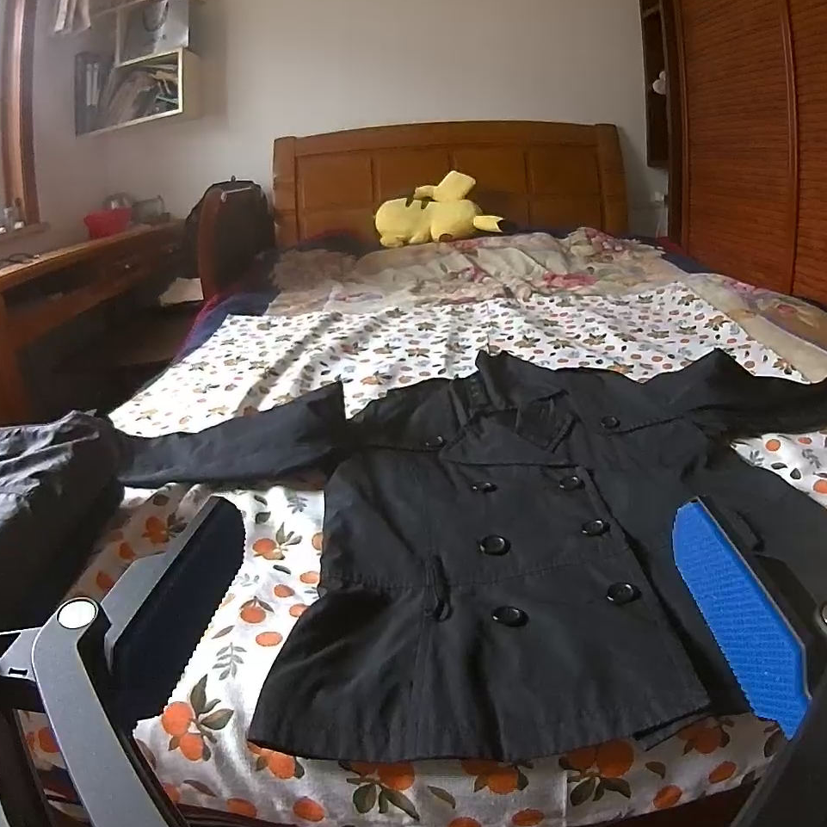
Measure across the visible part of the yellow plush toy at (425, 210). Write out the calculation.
Physical size: about 37.8 cm
Edge pixels: (375, 219), (473, 202)
Size in pixels = sqrt((473 - 375)^2 + (219 - 202)^2) = 99 px
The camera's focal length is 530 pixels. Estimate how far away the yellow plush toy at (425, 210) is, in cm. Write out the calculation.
Distance from the camera = focal length * physical size / size in pixels = 530 * 37.8 / 99 = 202.4 cm
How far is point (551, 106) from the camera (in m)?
2.116
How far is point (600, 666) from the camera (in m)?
0.299
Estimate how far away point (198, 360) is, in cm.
105.2
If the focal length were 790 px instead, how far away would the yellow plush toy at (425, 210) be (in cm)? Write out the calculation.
Distance from the camera = focal length * physical size / size in pixels = 790 * 37.8 / 99 = 301.6 cm
